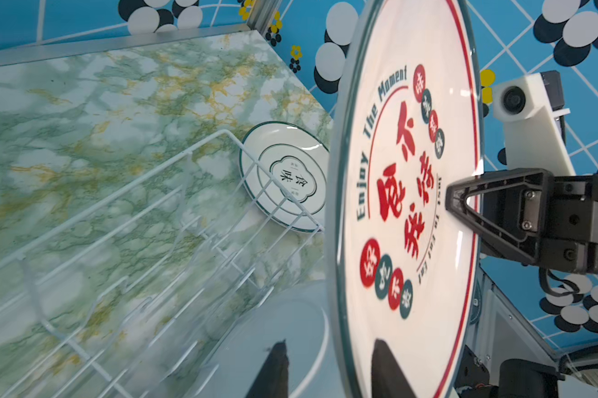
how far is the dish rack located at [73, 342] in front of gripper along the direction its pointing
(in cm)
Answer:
It's 12.4 centimetres.
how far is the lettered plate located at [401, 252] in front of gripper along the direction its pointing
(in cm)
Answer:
It's 5.4 centimetres.
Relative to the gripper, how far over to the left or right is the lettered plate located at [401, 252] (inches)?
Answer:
1.4 inches to the right.
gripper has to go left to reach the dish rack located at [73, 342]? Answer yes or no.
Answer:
yes
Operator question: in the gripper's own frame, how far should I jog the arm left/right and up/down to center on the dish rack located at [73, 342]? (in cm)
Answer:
Go 22.4 centimetres to the left and 15.3 centimetres down.
